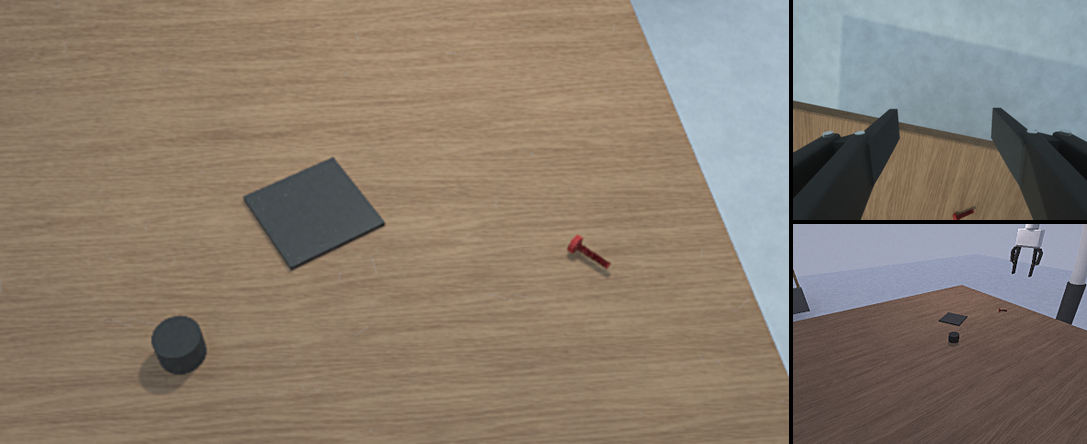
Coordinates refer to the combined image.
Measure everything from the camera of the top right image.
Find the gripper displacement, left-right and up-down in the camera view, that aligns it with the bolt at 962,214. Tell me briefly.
Approximately 2.8 centimetres right and 18.4 centimetres down.
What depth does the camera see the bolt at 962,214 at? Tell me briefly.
Looks like 29.7 centimetres.
